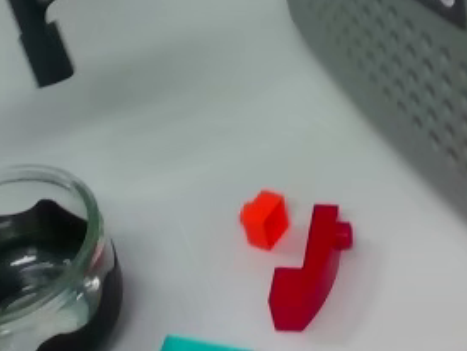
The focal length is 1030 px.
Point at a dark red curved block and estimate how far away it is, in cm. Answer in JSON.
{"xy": [297, 297], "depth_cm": 34.8}
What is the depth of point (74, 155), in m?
0.460
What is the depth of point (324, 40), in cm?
43.0
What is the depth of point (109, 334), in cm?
36.3
